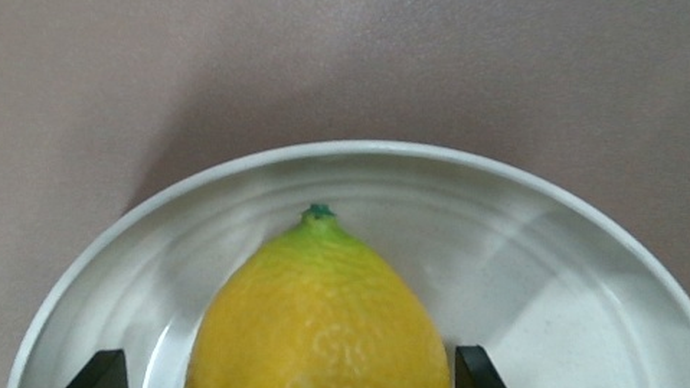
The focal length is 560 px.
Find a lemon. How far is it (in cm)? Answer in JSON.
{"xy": [314, 365], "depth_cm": 11.6}
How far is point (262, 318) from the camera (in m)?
0.124
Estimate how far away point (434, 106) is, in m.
0.153
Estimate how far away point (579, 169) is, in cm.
15.5
